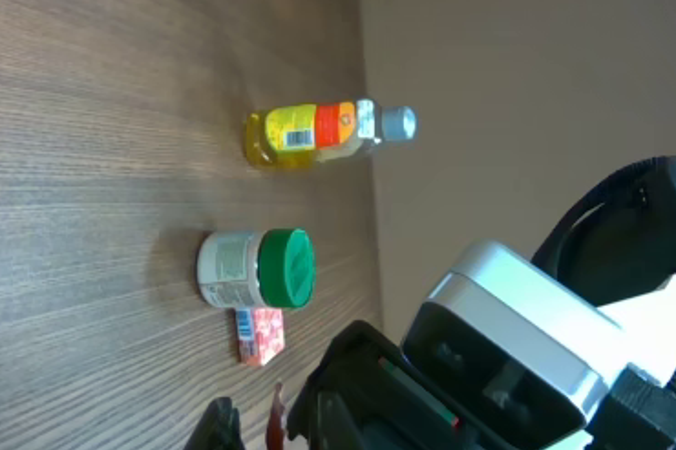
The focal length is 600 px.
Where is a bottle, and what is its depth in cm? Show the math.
Pixel: (298, 136)
Endpoints: (246, 141), (415, 125)
Size in pixels = √((415 - 246)² + (141 - 125)²) = 170 px
Actual size ≈ 16.3 cm
Depth = focal length · actual size / size in pixels = 600 · 16.3 / 170 = 57.5 cm
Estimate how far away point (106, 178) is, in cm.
40.2
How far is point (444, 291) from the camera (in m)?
0.136
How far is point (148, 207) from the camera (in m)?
0.442
